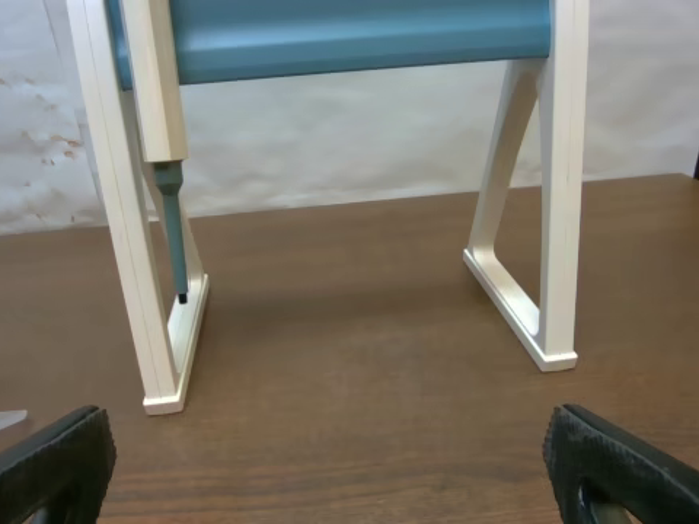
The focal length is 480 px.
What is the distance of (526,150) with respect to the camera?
0.618m

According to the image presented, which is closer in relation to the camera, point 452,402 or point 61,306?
point 452,402

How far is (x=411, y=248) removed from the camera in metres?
0.514

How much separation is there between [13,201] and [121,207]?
0.397 m

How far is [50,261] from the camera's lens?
519mm

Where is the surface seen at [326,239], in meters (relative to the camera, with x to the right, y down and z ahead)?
(-0.026, -0.025, 0.537)

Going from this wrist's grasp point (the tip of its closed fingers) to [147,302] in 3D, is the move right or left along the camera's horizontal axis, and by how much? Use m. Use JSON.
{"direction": "left", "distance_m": 0.129}

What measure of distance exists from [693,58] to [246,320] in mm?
626

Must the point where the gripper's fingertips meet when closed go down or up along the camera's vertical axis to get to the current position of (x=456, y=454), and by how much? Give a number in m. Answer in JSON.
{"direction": "down", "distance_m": 0.086}

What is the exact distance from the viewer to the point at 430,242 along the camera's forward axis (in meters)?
0.525

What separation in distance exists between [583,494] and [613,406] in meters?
0.274

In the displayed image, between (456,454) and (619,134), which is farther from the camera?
(619,134)

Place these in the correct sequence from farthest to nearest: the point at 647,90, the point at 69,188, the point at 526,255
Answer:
the point at 647,90 → the point at 69,188 → the point at 526,255

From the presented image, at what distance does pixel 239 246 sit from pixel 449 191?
0.284 meters

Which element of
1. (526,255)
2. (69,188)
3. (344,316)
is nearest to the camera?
(344,316)

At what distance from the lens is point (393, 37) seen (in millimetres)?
278

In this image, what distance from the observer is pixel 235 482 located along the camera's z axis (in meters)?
0.277

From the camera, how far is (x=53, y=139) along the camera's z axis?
1.783 ft

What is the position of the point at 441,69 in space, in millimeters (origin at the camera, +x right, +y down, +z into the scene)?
(108, -227, 567)

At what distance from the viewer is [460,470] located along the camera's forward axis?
0.281m

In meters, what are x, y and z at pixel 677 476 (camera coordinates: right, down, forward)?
(0.046, 0.030, 0.068)

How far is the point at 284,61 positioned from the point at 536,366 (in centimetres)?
27.3

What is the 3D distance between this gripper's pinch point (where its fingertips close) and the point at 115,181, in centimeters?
24.3

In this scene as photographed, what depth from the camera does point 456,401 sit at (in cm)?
32.8

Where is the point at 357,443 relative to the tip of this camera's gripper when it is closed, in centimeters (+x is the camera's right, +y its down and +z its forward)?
(0.9, 8.3, 20.1)

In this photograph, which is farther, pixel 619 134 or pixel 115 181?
pixel 619 134

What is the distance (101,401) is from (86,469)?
0.289m
